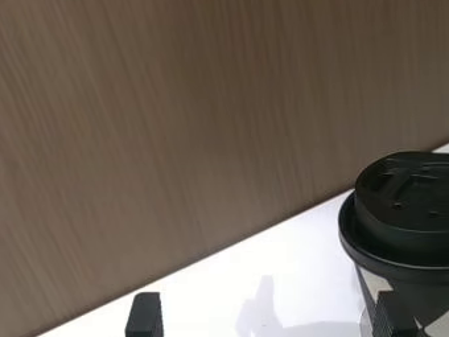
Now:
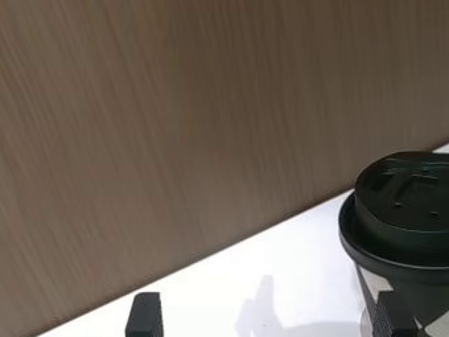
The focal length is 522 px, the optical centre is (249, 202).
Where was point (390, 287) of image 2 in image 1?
[389, 287]
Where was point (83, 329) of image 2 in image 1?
[83, 329]
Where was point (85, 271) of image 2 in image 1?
[84, 271]
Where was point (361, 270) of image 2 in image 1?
[360, 270]
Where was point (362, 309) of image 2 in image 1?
[362, 309]
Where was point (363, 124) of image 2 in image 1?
[363, 124]
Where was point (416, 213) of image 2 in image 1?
[416, 213]
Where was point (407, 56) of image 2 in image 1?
[407, 55]
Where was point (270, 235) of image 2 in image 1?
[270, 235]
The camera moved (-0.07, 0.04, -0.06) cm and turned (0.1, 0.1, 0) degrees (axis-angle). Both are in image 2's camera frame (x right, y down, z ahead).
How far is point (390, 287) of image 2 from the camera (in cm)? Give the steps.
Same point in image 1: (389, 287)
Lens distortion: small
Without the rotation = (389, 287) rotated by (-0.1, -0.1, 0) degrees = (388, 288)
Disparity in x = 388 - 390 = -2 px, too small to triangulate
Depth ≈ 21.7 cm
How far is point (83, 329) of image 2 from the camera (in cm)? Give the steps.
Same point in image 1: (83, 329)
Lens distortion: small
Without the rotation = (83, 329) rotated by (-0.1, -0.1, 0) degrees = (82, 330)
Disparity in x = 82 - 83 = -1 px, too small to triangulate
Depth ≈ 36.4 cm
